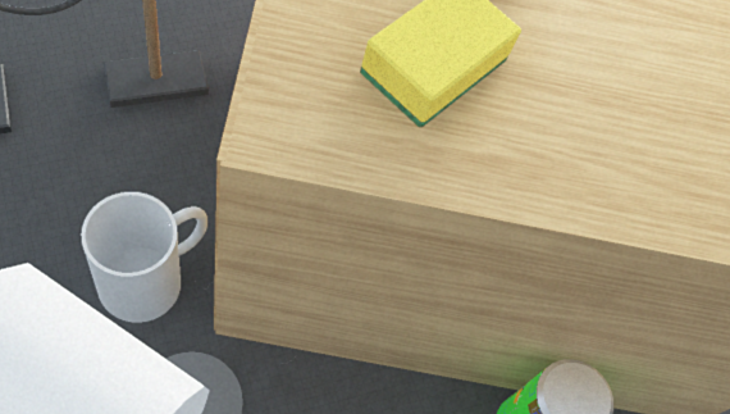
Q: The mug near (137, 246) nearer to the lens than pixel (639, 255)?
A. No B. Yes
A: A
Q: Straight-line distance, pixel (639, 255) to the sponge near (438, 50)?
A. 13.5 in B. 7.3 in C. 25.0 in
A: B
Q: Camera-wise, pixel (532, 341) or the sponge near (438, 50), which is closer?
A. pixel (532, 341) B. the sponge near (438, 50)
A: B
